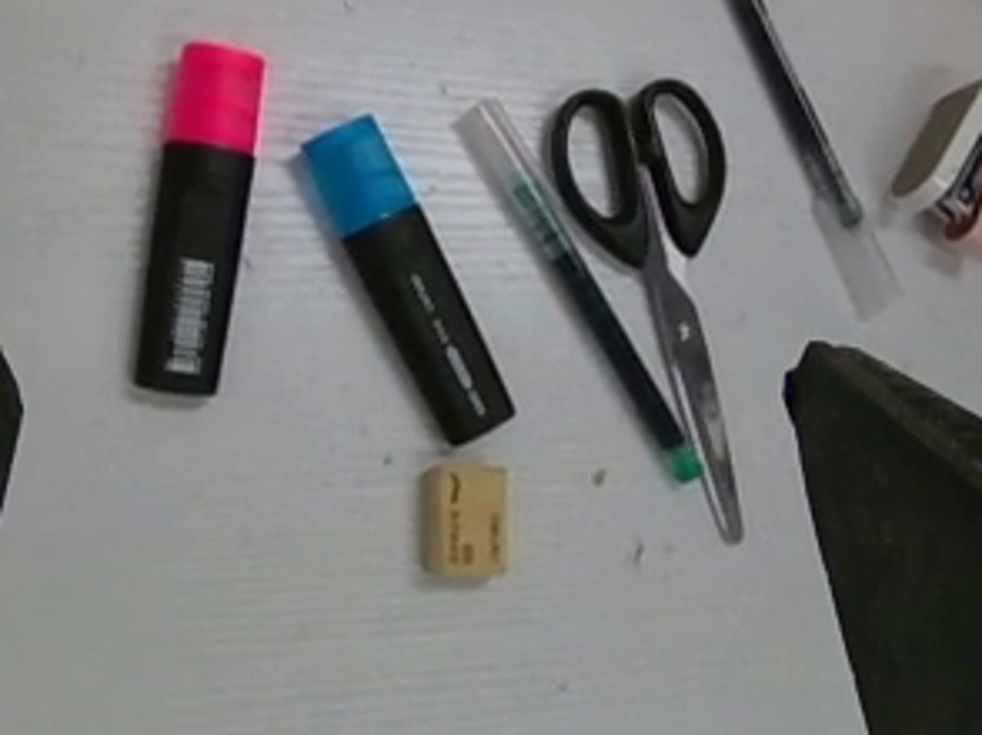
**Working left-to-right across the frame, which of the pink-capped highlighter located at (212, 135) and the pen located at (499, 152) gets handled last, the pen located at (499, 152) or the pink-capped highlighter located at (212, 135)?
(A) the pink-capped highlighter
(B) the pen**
(B)

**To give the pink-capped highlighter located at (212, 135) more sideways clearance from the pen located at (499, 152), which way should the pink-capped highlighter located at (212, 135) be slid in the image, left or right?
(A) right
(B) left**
(B)

